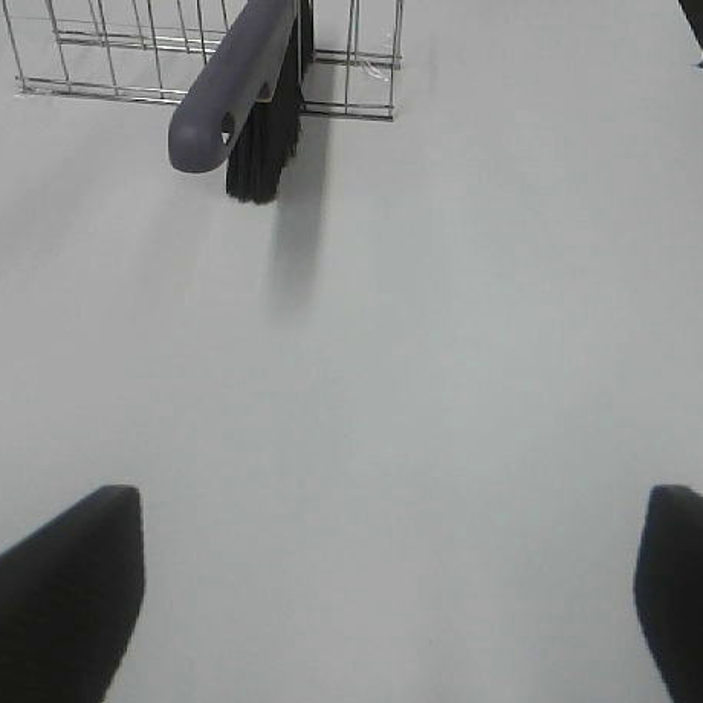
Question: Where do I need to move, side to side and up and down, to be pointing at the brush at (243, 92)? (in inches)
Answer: Left 3 inches, up 2 inches.

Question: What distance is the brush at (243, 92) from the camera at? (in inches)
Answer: Around 16 inches.

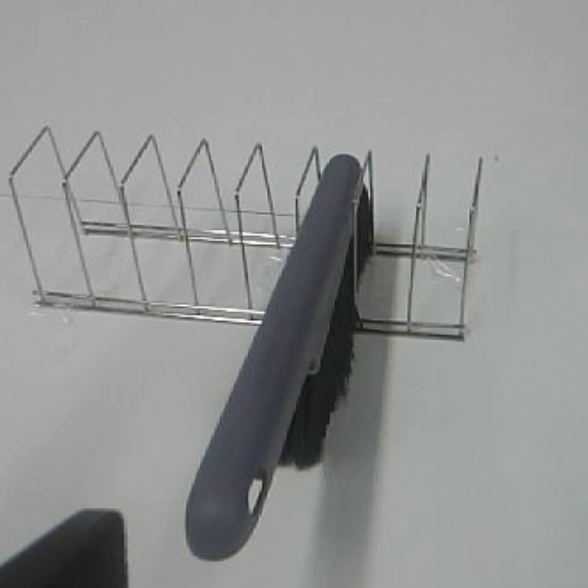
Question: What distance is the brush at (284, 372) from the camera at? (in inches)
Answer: Around 16 inches.

